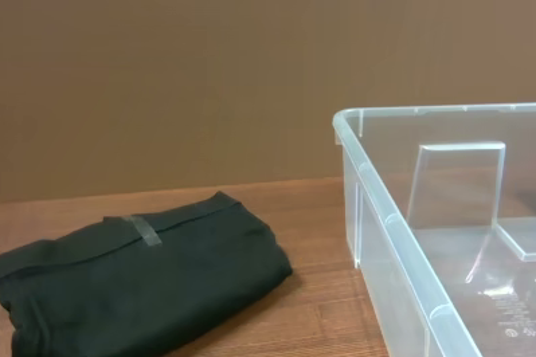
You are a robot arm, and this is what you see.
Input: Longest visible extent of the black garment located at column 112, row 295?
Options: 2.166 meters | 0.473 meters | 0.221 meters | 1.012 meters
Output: 0.221 meters
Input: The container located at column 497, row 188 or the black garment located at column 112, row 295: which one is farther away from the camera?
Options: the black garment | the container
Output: the container
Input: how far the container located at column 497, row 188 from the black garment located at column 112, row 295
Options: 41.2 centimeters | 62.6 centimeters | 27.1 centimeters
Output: 41.2 centimeters
